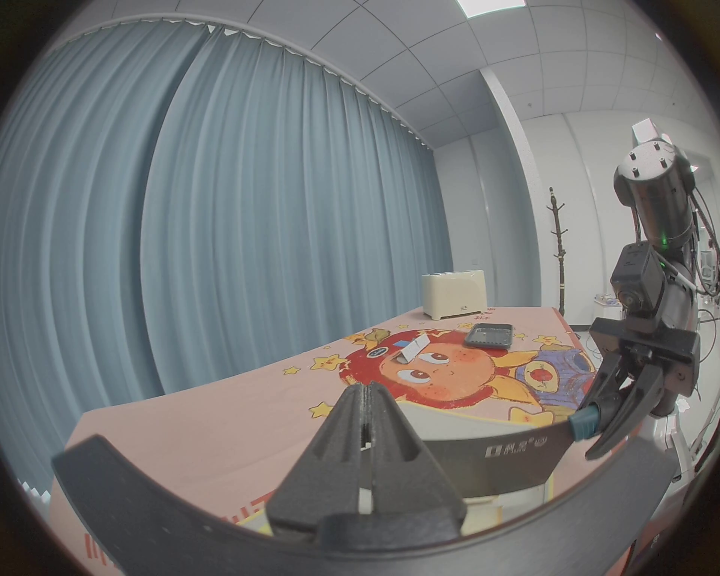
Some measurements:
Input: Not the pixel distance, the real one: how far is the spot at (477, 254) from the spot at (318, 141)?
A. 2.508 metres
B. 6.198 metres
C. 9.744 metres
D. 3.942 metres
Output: A
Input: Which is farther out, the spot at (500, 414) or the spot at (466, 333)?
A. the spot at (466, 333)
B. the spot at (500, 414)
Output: A
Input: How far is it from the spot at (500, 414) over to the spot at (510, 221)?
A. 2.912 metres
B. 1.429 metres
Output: A
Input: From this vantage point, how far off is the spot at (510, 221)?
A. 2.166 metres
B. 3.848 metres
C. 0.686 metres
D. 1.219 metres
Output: A
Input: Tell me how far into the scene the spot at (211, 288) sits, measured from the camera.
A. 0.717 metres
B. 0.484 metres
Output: A
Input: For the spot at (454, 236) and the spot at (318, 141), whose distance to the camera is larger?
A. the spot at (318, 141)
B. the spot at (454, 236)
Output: B
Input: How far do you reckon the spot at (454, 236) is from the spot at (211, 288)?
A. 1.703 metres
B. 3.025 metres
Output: B
